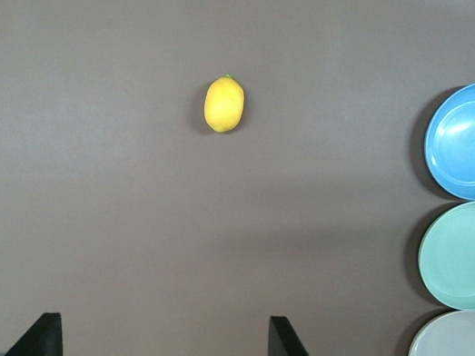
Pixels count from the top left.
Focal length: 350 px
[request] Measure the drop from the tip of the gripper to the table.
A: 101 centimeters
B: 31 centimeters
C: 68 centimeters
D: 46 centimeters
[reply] D
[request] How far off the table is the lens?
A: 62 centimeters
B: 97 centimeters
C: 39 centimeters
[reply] A
